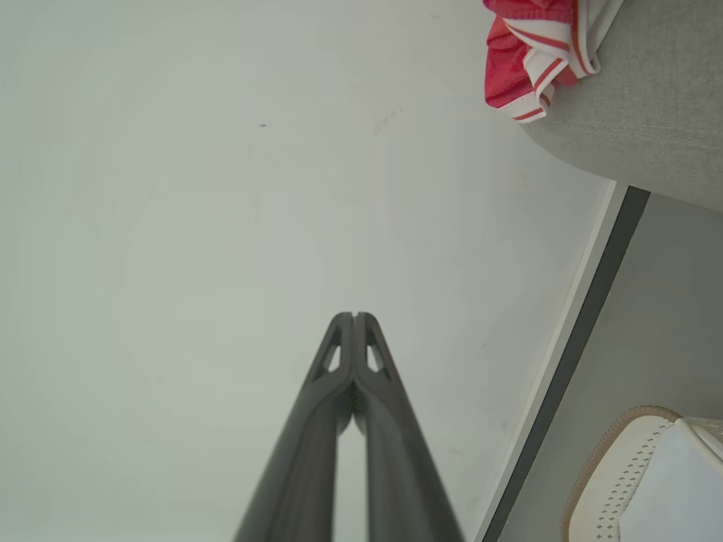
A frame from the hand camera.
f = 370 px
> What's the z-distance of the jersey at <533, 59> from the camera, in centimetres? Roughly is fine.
around 25 centimetres
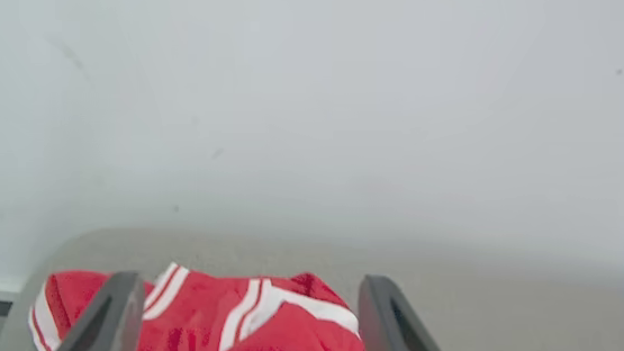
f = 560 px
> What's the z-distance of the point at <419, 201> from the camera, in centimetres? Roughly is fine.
around 66 centimetres
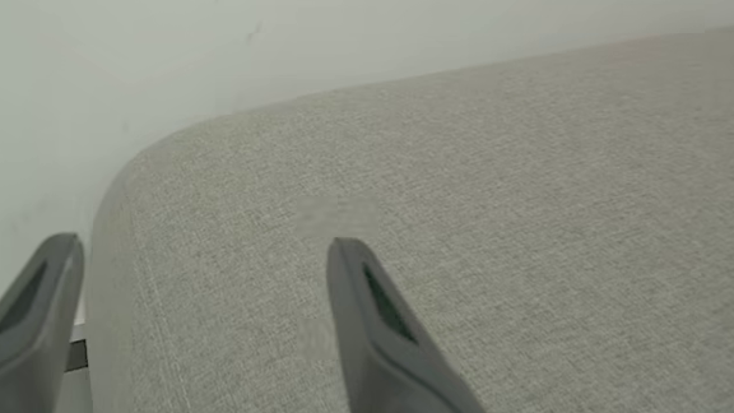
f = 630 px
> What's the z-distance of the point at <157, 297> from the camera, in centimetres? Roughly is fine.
around 28 centimetres
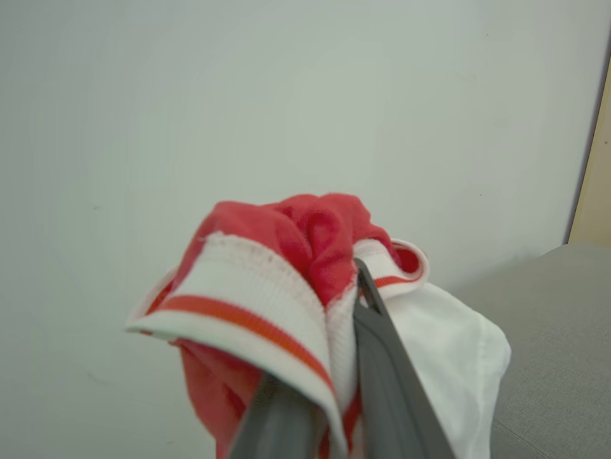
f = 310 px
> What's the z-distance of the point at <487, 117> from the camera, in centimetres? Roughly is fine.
around 81 centimetres
